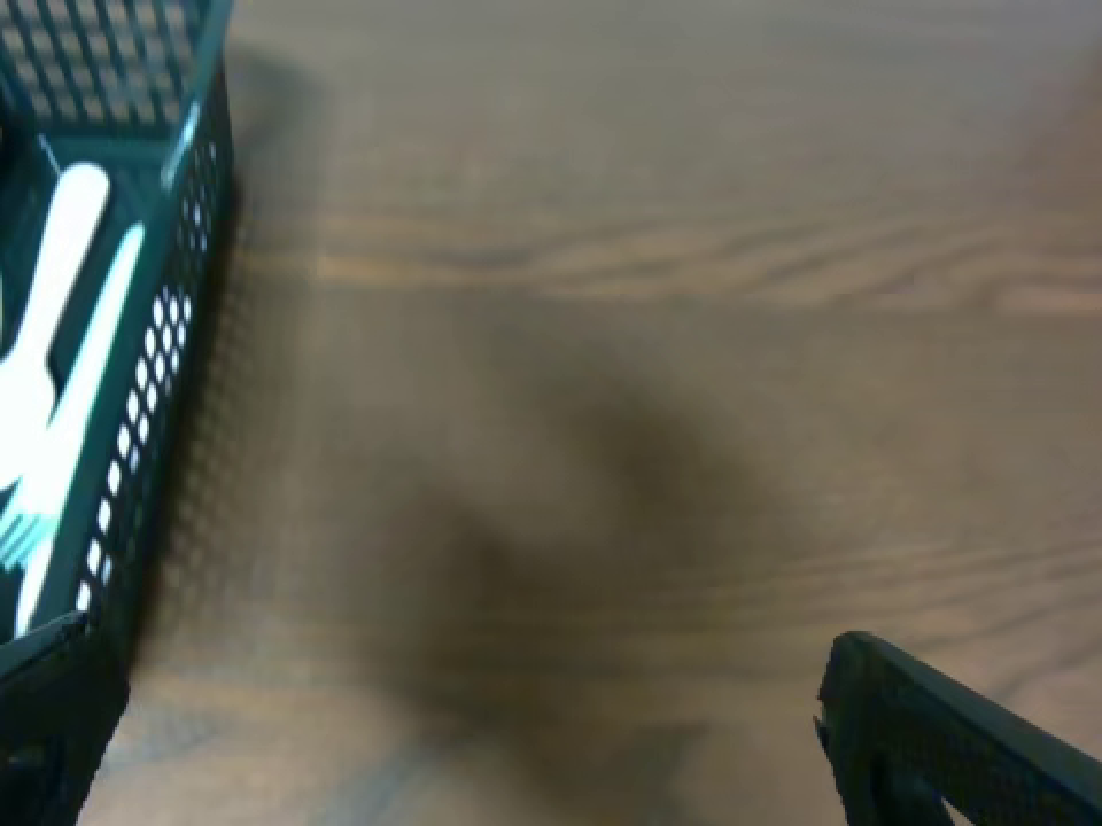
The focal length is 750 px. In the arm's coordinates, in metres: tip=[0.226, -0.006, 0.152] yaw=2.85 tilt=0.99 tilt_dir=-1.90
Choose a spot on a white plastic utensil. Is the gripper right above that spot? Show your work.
White plastic utensil: pixel (5, 409)
Going straight down, the gripper lands at: (444, 795)
Offset right in the picture ≈ -0.167 m
Offset up in the picture ≈ 0.126 m
Picture right, in the arm's axes = (cos(yaw), sin(yaw)) = (cos(2.85), sin(2.85)) = (-0.958, 0.287)
Picture up, in the arm's axes = (-sin(yaw), cos(yaw)) = (-0.287, -0.958)
Move = offset right × picture right + offset up × picture up = -0.167 × (-0.958, 0.287) + 0.126 × (-0.287, -0.958) = (0.124, -0.169) m
Goal = tip + move = (0.226, -0.006) + (0.124, -0.169) = (0.350, -0.175) m
Length of the move = √(0.124² + (-0.169)²) = 0.210 m
Lined up (within 0.02 m)? 0.210 ≥ 0.02, so no
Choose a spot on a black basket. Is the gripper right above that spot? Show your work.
Black basket: pixel (47, 83)
Going straight down, the gripper lands at: (444, 795)
Offset right in the picture ≈ -0.187 m
Offset up in the picture ≈ 0.281 m
Picture right, in the arm's axes = (cos(yaw), sin(yaw)) = (cos(2.85), sin(2.85)) = (-0.958, 0.287)
Picture up, in the arm's axes = (-sin(yaw), cos(yaw)) = (-0.287, -0.958)
Move = offset right × picture right + offset up × picture up = -0.187 × (-0.958, 0.287) + 0.281 × (-0.287, -0.958) = (0.098, -0.323) m
Goal = tip + move = (0.226, -0.006) + (0.098, -0.323) = (0.324, -0.329) m
Length of the move = √(0.098² + (-0.323)²) = 0.338 m
Lined up (within 0.02 m)? 0.338 ≥ 0.02, so no
